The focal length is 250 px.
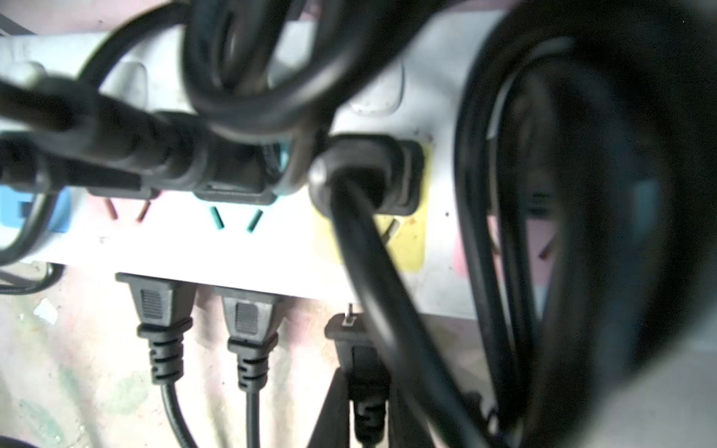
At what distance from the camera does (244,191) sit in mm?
77

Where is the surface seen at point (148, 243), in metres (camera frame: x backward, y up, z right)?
(-0.093, -0.005, -0.078)

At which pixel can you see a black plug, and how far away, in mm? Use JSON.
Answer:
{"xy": [355, 341], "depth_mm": 82}

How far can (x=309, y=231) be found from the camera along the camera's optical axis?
0.083 metres

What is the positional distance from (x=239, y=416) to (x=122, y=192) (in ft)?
0.343

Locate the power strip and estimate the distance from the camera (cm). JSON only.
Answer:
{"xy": [272, 252], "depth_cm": 8.6}

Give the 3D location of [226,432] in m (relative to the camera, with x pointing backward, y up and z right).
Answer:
(-0.122, -0.092, -0.065)

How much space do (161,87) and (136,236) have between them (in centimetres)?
5.1

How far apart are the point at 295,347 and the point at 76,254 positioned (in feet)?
0.301

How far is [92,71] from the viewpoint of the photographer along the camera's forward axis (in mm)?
84

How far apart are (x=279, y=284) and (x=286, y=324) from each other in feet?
0.113

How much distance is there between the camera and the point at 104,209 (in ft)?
0.304

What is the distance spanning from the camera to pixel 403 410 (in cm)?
7.0

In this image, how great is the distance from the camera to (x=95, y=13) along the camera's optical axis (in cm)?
11.6

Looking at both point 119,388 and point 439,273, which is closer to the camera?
point 439,273

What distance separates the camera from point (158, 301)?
98 mm

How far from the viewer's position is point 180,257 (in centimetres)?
9.1

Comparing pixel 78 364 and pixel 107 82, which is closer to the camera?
pixel 107 82
